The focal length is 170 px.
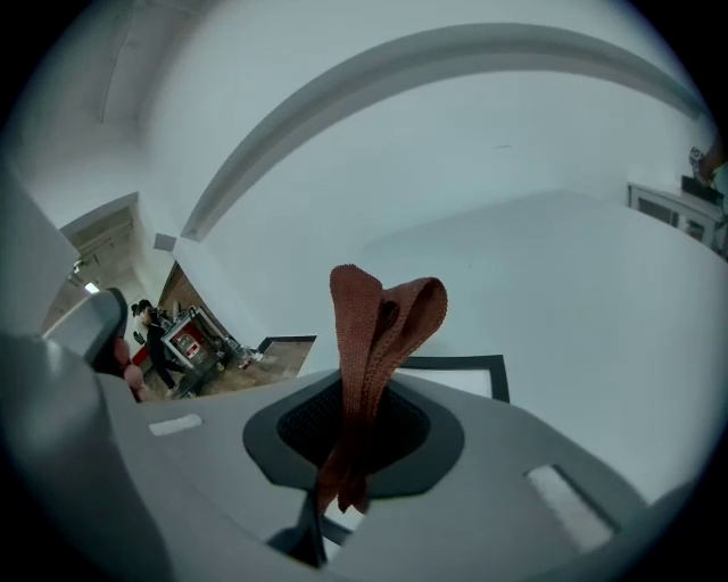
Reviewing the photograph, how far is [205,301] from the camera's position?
1432mm

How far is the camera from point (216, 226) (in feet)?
3.55

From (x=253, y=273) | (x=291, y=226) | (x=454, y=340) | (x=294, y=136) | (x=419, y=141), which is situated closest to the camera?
(x=454, y=340)

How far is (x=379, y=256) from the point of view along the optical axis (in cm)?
56.7

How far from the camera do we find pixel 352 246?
87.1 centimetres

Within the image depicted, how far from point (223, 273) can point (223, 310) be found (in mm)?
361

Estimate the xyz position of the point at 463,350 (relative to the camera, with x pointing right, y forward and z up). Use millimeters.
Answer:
(116, 177, -74)

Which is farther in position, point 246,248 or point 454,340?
point 246,248

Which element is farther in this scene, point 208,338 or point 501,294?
point 208,338

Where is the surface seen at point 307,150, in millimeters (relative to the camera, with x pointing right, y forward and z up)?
(-262, 662, 641)

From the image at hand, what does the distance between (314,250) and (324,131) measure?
60.9 centimetres

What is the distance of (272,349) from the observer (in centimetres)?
162.1

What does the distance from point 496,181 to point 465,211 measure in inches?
7.54

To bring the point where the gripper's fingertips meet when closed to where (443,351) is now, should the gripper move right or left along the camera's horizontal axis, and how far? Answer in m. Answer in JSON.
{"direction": "right", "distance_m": 0.102}

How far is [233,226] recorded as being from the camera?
1034 millimetres

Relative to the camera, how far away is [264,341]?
5.528ft

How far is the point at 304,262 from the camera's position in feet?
3.34

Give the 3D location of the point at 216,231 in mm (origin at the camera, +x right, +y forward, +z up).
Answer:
(-1191, 1110, 452)

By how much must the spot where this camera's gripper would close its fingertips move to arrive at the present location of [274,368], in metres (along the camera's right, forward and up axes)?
(-0.793, 1.258, -0.688)

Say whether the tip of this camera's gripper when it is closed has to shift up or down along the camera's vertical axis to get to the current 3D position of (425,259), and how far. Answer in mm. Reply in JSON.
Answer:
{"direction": "up", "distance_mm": 120}

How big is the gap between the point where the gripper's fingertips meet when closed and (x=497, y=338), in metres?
0.17

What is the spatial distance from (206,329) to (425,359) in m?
2.87

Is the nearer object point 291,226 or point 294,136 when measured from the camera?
point 294,136

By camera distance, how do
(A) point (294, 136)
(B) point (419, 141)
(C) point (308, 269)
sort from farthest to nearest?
(C) point (308, 269) → (A) point (294, 136) → (B) point (419, 141)

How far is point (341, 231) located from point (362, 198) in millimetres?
195

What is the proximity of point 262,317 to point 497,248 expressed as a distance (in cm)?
184.3

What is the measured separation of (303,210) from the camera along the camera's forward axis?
2.746 feet
